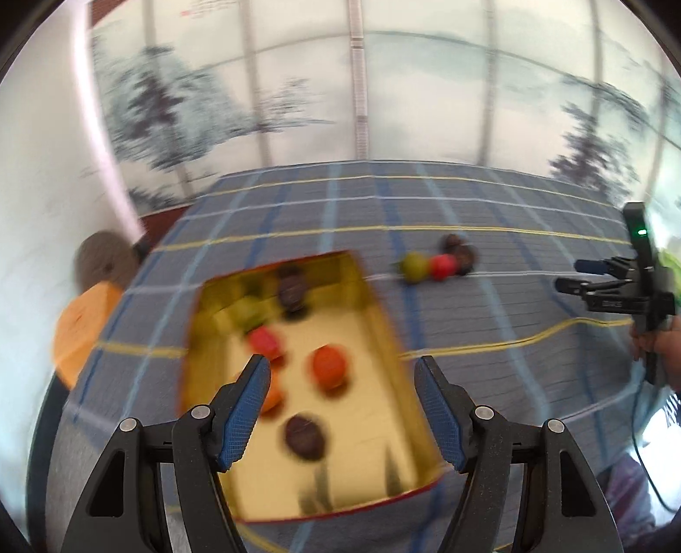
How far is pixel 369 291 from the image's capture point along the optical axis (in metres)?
0.250

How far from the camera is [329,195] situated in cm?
50.3

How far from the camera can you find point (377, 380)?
0.226 metres

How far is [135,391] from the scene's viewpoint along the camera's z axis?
0.214 meters

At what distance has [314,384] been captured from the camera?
227 millimetres

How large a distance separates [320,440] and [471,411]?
0.139m

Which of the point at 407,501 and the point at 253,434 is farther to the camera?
the point at 253,434

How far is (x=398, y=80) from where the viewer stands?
74.2cm

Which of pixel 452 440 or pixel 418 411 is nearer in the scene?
pixel 452 440

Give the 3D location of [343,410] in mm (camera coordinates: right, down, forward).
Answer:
(2, 114, 207)

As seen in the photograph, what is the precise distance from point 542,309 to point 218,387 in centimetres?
38.2

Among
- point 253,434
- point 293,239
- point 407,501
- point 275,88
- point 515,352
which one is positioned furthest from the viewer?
point 275,88

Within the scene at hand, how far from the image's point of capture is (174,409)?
204 millimetres

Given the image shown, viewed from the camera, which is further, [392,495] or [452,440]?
[392,495]

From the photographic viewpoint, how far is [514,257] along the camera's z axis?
0.338m

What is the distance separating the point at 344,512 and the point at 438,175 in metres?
0.632

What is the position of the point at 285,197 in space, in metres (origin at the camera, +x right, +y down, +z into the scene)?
(-0.111, -0.159, 0.512)

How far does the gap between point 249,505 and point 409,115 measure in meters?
1.089

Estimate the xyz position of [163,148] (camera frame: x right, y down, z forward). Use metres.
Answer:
(-0.938, -0.694, 1.068)

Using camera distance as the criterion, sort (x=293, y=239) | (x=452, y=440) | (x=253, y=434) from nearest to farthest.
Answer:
1. (x=452, y=440)
2. (x=253, y=434)
3. (x=293, y=239)

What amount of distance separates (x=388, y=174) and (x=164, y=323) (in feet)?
1.739

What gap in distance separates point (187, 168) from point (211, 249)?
3.656ft

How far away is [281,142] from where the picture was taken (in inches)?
41.92
